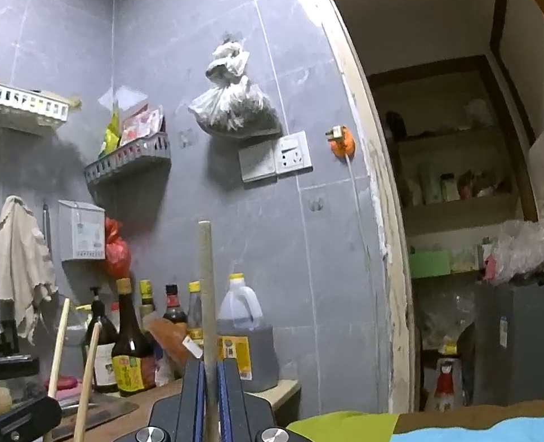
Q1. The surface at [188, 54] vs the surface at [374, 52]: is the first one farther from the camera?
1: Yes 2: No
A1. 2: No

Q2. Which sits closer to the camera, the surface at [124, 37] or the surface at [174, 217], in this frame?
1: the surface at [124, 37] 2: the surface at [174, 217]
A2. 2: the surface at [174, 217]

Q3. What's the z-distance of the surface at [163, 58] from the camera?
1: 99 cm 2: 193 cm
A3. 1: 99 cm

